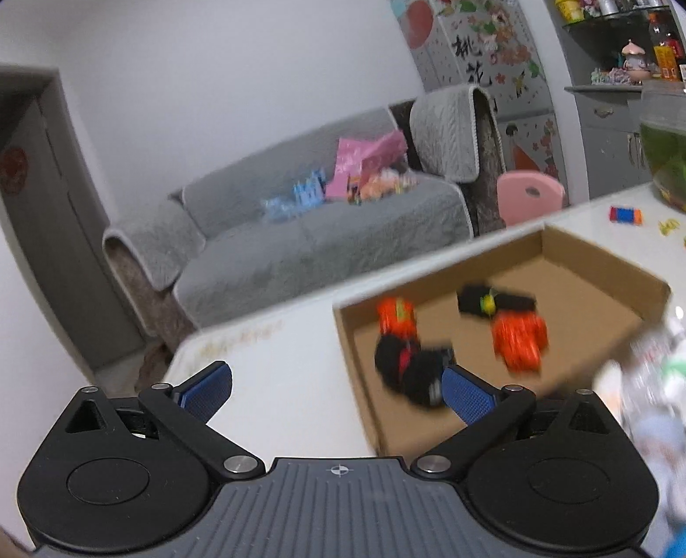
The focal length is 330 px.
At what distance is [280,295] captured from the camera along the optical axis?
1199mm

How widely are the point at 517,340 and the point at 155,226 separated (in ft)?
4.576

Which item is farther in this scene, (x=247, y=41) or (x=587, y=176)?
(x=247, y=41)

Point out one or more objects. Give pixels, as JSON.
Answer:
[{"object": "green-tinted glass bowl", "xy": [666, 156]}]

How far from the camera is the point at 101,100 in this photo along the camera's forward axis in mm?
1356

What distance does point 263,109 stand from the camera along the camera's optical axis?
1.564 m

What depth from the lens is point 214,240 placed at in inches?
63.18

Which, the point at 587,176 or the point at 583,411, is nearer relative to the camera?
the point at 583,411

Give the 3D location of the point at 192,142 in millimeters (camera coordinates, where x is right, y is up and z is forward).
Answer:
(-832, 770, 1579)

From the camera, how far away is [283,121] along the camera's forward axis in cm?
160.1

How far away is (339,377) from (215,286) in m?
0.949

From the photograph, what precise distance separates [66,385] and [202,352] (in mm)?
1082

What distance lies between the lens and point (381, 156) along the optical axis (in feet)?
4.367

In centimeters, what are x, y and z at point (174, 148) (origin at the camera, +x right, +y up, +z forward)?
(-94.7, 74.7, 157.8)

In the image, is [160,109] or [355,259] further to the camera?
[160,109]

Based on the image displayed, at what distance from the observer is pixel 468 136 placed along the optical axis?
1024mm

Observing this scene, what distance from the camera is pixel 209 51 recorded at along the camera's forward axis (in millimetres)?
1386

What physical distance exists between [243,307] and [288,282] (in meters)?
0.206
